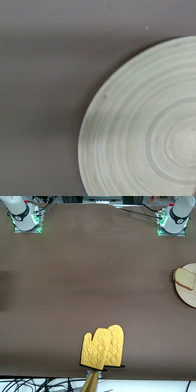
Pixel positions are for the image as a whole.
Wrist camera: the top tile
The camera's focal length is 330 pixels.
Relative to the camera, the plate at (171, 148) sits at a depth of 0.435 meters.
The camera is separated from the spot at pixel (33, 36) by 0.398 meters.
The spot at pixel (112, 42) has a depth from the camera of 0.399 meters.
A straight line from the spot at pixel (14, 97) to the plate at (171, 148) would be 0.210 meters long.
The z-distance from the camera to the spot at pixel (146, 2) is 0.382 meters.
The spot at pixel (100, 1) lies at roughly 0.382 meters from the camera.
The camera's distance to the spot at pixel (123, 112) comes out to 0.404 meters.
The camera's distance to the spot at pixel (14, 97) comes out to 0.422 meters.
